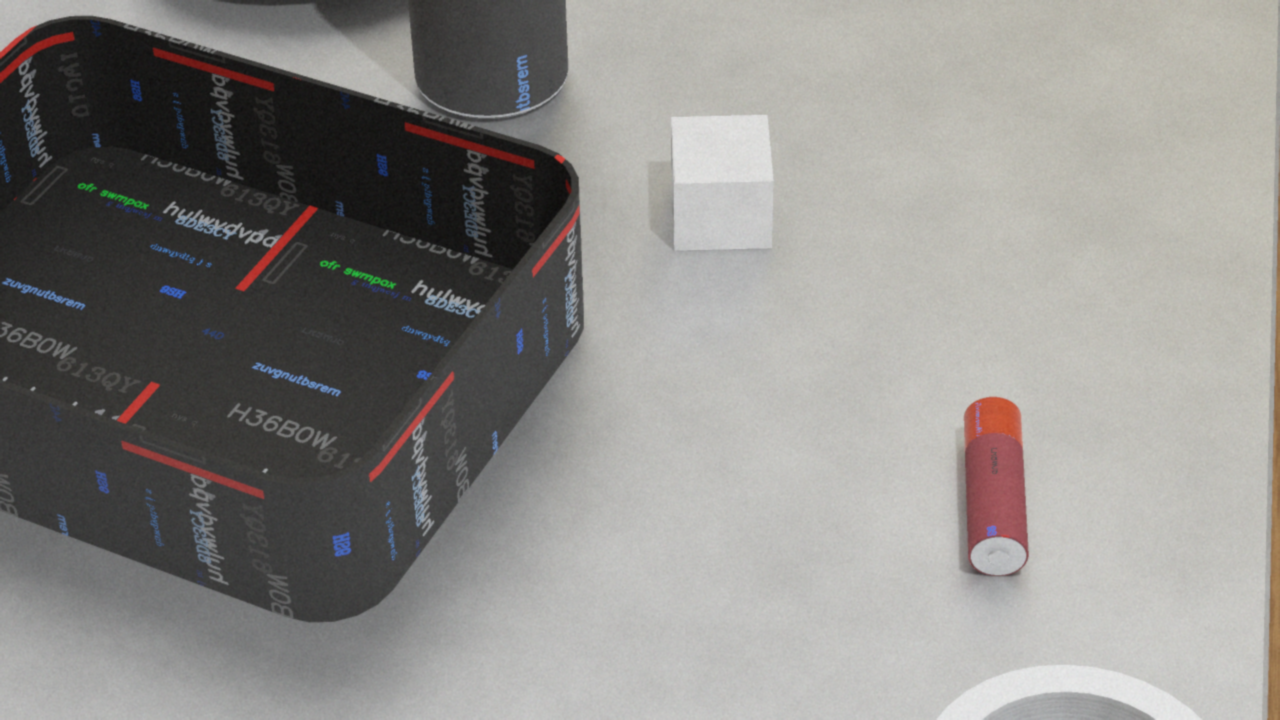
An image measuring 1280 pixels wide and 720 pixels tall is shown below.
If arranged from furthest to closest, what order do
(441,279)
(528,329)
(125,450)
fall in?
1. (441,279)
2. (528,329)
3. (125,450)

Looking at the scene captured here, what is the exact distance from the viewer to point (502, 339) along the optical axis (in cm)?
97.1

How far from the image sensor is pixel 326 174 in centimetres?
108.2

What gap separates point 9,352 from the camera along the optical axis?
3.401 feet

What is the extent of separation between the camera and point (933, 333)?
1041mm

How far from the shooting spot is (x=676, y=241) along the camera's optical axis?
3.530 ft

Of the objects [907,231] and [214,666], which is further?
[907,231]

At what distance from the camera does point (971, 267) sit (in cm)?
106.9

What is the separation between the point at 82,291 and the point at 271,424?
0.367 ft

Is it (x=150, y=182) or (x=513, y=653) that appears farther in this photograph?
(x=150, y=182)

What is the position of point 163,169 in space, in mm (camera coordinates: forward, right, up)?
(1118, -196, 79)

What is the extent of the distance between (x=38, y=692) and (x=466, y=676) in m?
0.144

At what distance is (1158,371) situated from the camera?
1.024 meters

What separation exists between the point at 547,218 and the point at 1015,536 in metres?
0.227

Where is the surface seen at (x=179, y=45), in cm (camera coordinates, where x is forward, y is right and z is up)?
(107.3, -18.2, 12.4)

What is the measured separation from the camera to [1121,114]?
44.89 inches

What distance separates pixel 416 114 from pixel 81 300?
15.2cm
